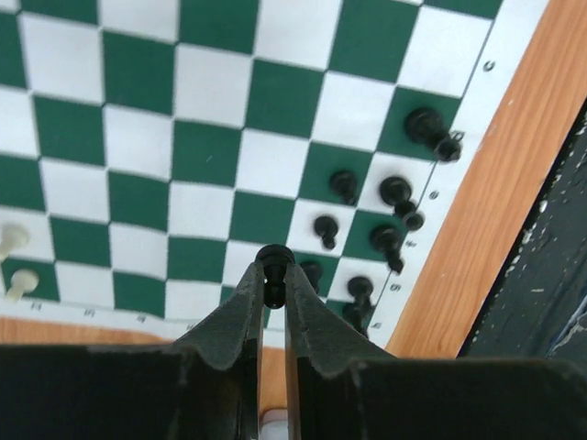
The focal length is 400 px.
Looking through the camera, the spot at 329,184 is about 23.3cm away.
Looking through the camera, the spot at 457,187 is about 23.8cm away.
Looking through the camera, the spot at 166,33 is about 18.7cm away.
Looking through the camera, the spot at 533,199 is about 24.7cm away.
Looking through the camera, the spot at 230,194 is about 23.4cm away.
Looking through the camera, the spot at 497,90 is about 20.9cm away.
